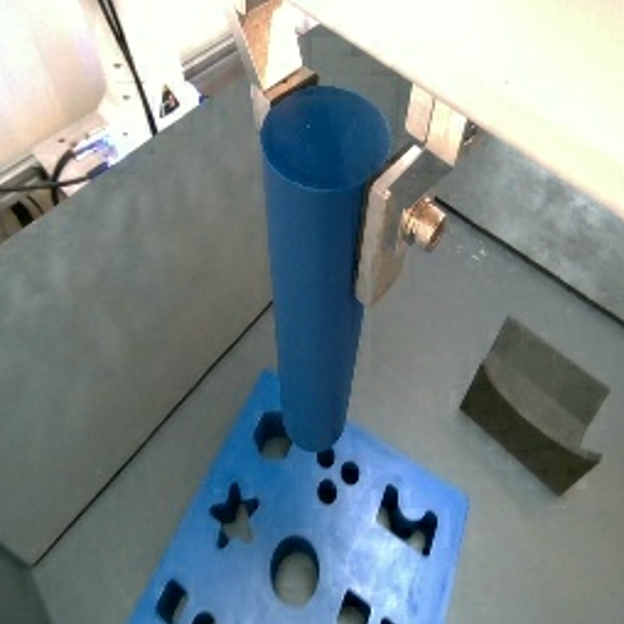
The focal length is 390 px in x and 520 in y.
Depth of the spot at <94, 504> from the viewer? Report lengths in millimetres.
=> 407
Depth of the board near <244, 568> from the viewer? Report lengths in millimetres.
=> 333
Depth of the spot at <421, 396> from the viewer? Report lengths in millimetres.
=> 467
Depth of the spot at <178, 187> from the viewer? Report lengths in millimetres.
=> 452
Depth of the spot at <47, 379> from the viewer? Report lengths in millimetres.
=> 377
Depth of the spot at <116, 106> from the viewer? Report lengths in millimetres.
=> 552
